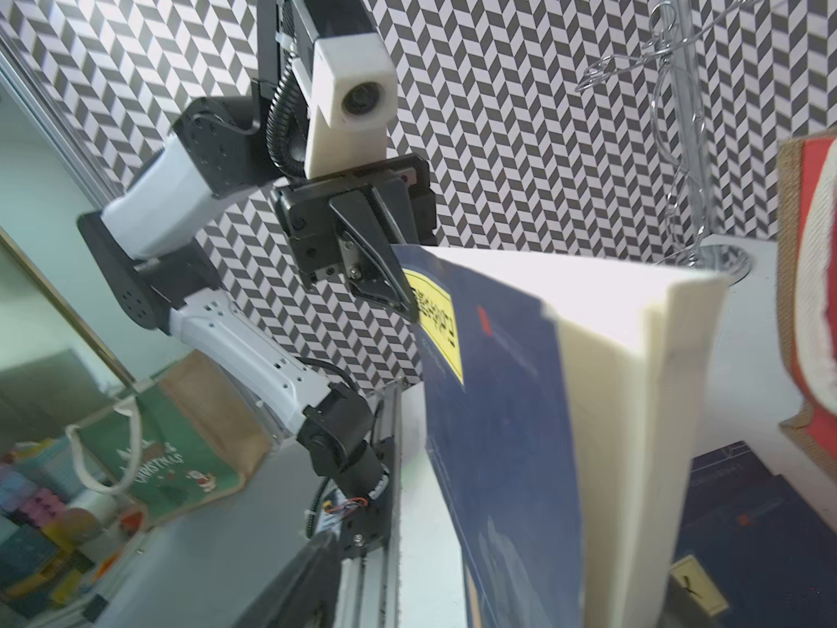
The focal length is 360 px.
[request] Lining up with the yellow label at pixel column 687, row 567 — what's the left/right and up/down move for the gripper?
[A] left 163 millimeters and up 145 millimeters
[B] right 163 millimeters and up 145 millimeters
[C] right 163 millimeters and down 145 millimeters
[D] left 163 millimeters and down 145 millimeters
[reply] C
[request] In this picture, how far from the camera is the yellow label at pixel column 687, row 567?
[A] 240 millimeters
[B] 475 millimeters
[reply] A
